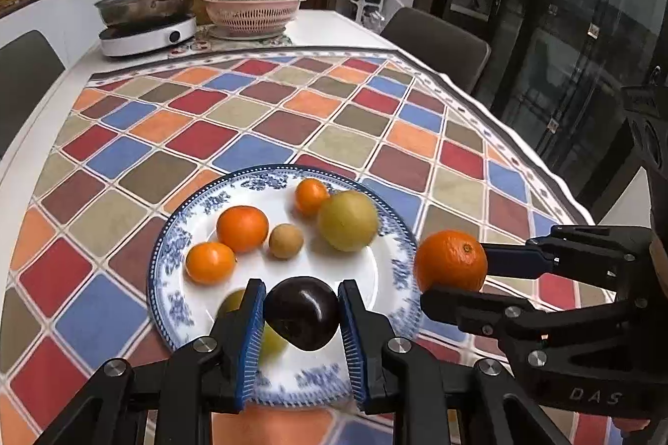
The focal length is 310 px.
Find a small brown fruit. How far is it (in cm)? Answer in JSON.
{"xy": [286, 241], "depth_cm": 23.1}
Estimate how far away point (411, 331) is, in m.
0.195
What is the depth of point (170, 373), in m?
0.066
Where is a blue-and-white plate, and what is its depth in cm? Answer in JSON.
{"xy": [186, 311], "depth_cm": 19.7}
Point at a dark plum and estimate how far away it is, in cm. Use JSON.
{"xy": [302, 312], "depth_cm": 10.7}
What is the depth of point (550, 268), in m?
0.118
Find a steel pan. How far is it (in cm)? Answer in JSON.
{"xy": [148, 18], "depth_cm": 50.0}
